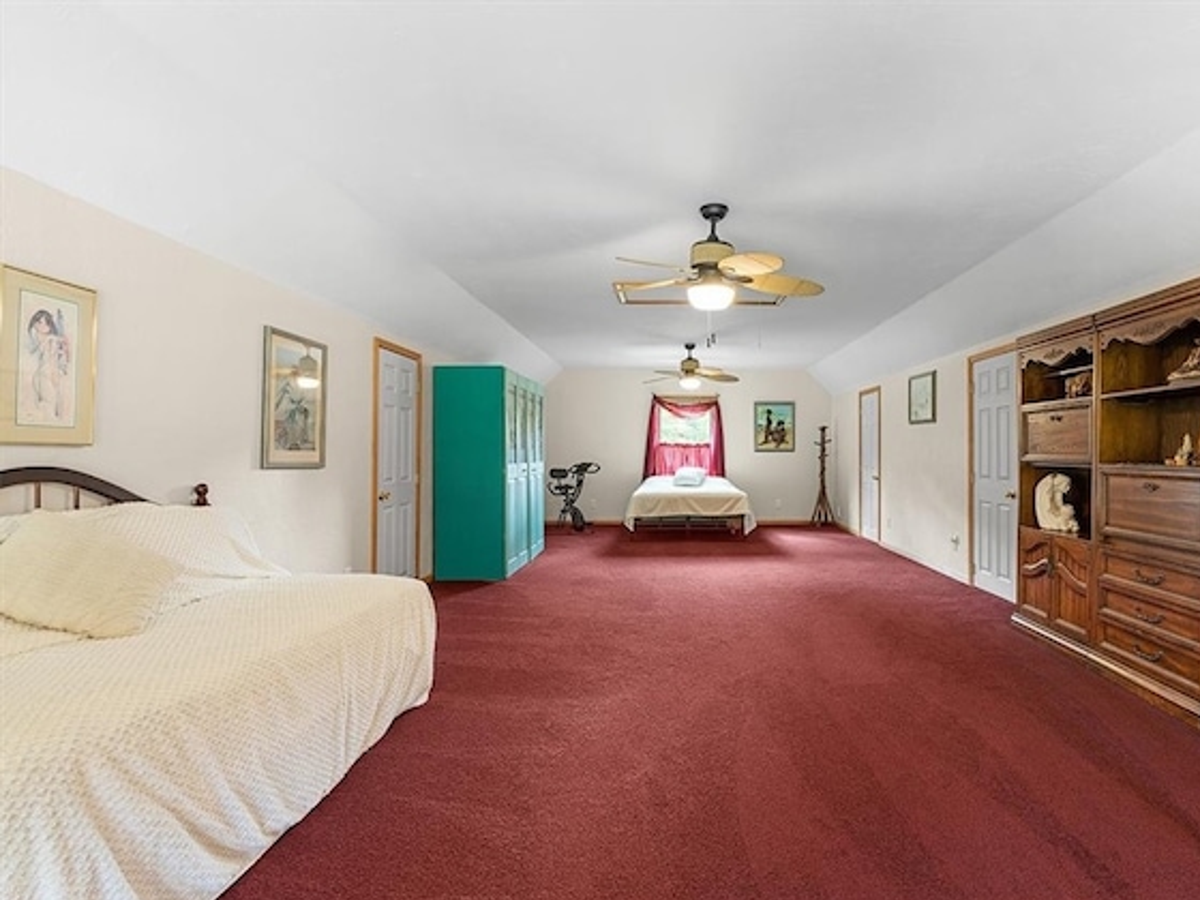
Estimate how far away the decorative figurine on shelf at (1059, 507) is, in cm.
394.5
